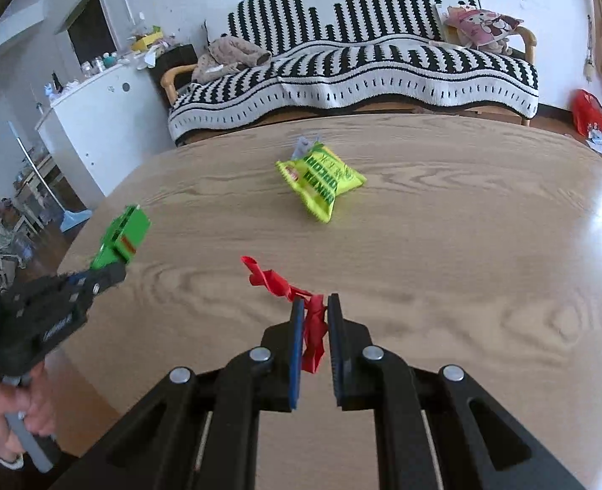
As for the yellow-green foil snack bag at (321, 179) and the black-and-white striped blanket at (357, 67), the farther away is the black-and-white striped blanket.
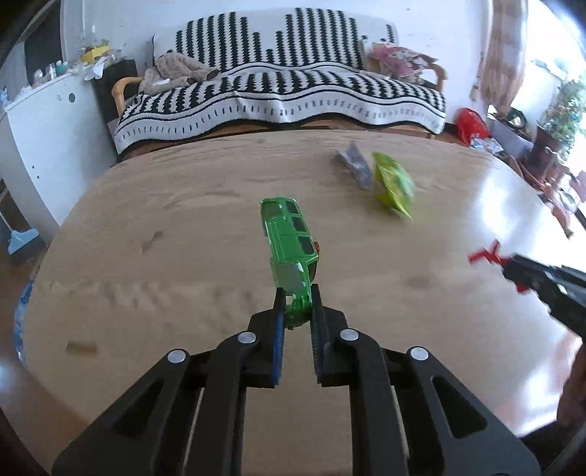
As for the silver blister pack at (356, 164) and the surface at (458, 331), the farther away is the silver blister pack at (356, 164).
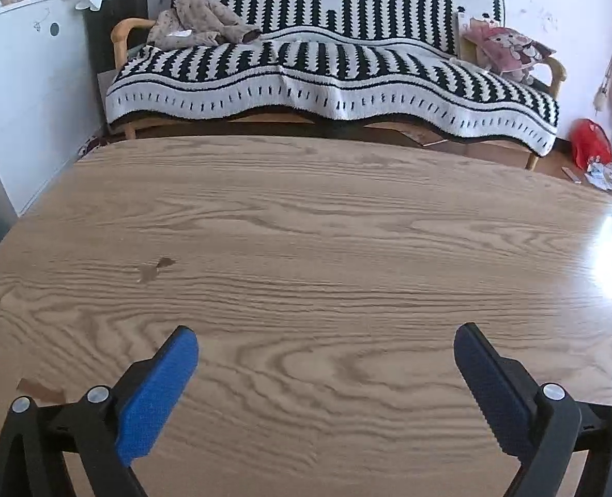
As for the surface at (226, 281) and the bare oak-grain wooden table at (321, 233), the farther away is the bare oak-grain wooden table at (321, 233).
